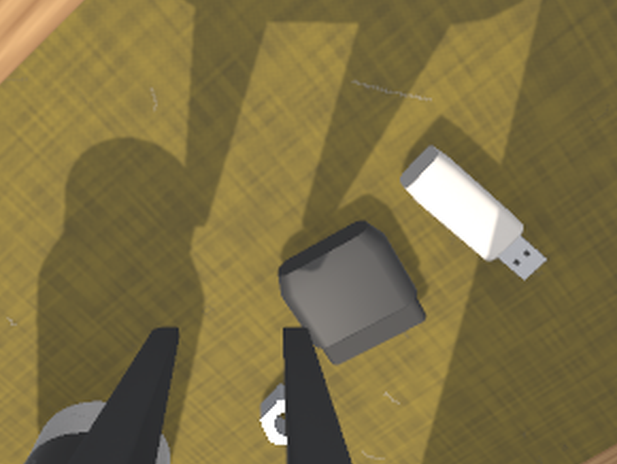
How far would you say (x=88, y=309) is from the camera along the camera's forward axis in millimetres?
185

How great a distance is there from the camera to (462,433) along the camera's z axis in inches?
8.11

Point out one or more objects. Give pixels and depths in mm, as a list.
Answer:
- plug (349, 292): 173 mm

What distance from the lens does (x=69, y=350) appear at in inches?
7.45

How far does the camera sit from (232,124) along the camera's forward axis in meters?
0.167

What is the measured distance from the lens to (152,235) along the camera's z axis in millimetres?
177

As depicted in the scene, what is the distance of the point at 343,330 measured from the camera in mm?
177

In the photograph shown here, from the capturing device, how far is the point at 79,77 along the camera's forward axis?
6.34 inches
